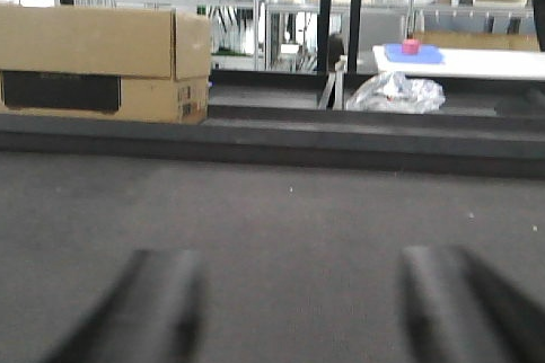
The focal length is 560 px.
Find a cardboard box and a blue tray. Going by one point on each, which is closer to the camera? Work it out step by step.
Cardboard box: at (76, 63), depth ≈ 109.1 cm
Blue tray: at (428, 55), depth ≈ 240.2 cm
Depths: 109.1 < 240.2
Answer: cardboard box
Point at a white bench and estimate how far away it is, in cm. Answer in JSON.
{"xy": [521, 63], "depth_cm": 234.6}
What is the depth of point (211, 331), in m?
0.625
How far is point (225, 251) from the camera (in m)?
0.784
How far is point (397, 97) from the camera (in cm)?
175.9
